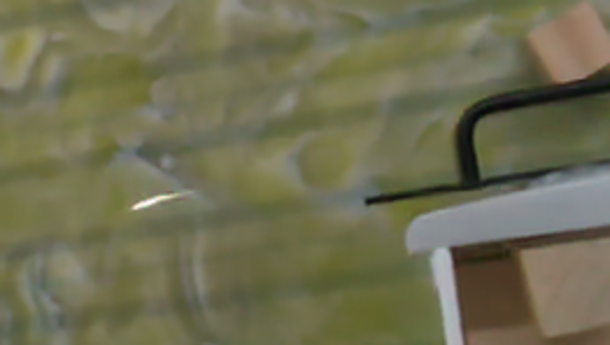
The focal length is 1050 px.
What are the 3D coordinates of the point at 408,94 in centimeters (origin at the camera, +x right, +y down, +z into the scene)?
(4.9, -3.8, 52.3)

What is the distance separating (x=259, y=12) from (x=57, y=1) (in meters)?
0.106

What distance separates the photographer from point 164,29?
53.2cm

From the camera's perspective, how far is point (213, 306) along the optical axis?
528mm

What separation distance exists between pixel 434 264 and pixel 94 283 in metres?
0.247

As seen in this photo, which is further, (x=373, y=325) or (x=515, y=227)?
(x=373, y=325)

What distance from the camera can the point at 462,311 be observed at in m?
0.364

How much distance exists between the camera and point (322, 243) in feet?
1.721

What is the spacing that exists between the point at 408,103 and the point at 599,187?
7.88 inches

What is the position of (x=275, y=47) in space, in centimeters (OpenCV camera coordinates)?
(-1.5, -6.2, 52.8)

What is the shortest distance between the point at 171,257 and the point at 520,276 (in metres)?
0.218

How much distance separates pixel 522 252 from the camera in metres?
0.337

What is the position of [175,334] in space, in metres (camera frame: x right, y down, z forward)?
(-0.065, 0.082, 0.529)

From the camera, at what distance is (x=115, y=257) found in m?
0.532

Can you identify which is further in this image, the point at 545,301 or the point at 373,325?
the point at 373,325

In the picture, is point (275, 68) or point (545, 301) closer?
point (545, 301)

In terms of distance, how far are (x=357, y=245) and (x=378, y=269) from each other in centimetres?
1.5

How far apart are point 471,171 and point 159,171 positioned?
0.214 metres

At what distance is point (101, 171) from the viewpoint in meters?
0.533

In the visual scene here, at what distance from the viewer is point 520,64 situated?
519 millimetres

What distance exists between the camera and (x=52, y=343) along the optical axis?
1.750 feet
